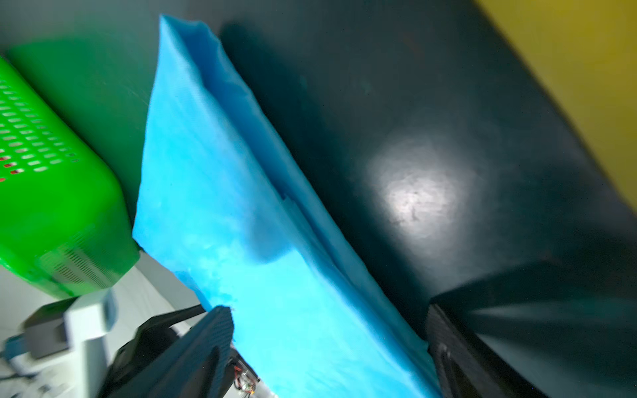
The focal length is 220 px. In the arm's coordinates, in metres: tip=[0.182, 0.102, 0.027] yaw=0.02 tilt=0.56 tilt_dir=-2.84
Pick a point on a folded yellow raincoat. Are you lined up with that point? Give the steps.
Folded yellow raincoat: pixel (585, 69)
Where the gripper would land: (356, 280)
Error right in the image: about 0.040 m
Error up in the image: about 0.090 m
Image right, in the arm's axes = (cos(yaw), sin(yaw)) = (cos(0.02), sin(0.02)) = (1.000, 0.020)
Image up, in the arm's axes = (-sin(yaw), cos(yaw)) = (-0.020, 1.000)
Move = error right * image right + error up * image up = 0.040 * (1.000, 0.020) + 0.090 * (-0.020, 1.000) = (0.038, 0.091) m
Target = tip + move = (0.182, 0.102) + (0.038, 0.091) = (0.220, 0.193) m
Distance to move = sqrt(0.038^2 + 0.091^2) = 0.099 m
Lined up (within 0.02 m)? 0.099 >= 0.02, so no
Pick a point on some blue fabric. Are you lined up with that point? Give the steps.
Blue fabric: pixel (225, 207)
Where the gripper would land: (356, 280)
Error right in the image: about -0.055 m
Error up in the image: about 0.037 m
Image right, in the arm's axes = (cos(yaw), sin(yaw)) = (cos(0.02), sin(0.02)) = (1.000, 0.020)
Image up, in the arm's axes = (-sin(yaw), cos(yaw)) = (-0.020, 1.000)
Move = error right * image right + error up * image up = -0.055 * (1.000, 0.020) + 0.037 * (-0.020, 1.000) = (-0.056, 0.036) m
Target = tip + move = (0.182, 0.102) + (-0.056, 0.036) = (0.126, 0.138) m
Distance to move = sqrt((-0.056)^2 + 0.036^2) = 0.067 m
Lined up (within 0.02 m)? 0.067 >= 0.02, so no
